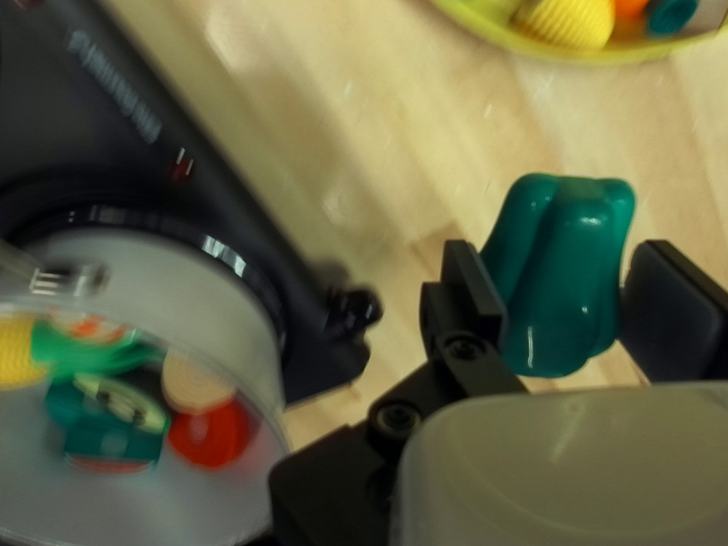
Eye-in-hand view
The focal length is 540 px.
<question>Tell me the depth offset from the surface at <509, 248> to the surface at <336, 387>. A rough figure will do.</question>
<answer>By about 198 millimetres.</answer>
<question>Let me know the depth of the surface at <635, 498>. A rough figure will do.</question>
<answer>65 millimetres.</answer>
<question>Say which is more distant from the camera: the surface at <52, 389> or the surface at <615, 351>.</question>
<answer>It's the surface at <615, 351>.</answer>
<question>How far is the surface at <360, 25> from where the picture was taken? A rough figure will do.</question>
<answer>Maybe 279 millimetres.</answer>
